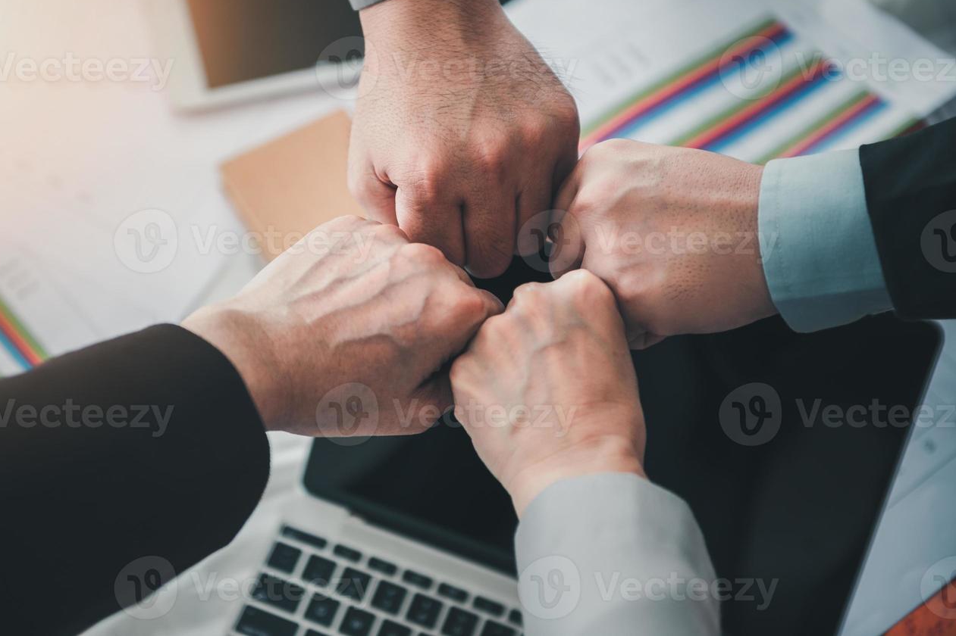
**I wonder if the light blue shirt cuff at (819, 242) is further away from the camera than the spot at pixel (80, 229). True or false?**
False

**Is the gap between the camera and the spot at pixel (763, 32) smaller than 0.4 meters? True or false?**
False

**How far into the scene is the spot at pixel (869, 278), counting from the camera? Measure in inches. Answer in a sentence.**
Seen from the camera, the spot at pixel (869, 278) lies at a depth of 21.5 inches.

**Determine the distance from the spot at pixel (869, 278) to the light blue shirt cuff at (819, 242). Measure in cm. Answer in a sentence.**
The straight-line distance between the spot at pixel (869, 278) and the light blue shirt cuff at (819, 242) is 3.0 centimeters.

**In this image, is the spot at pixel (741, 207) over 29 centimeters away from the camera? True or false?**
True

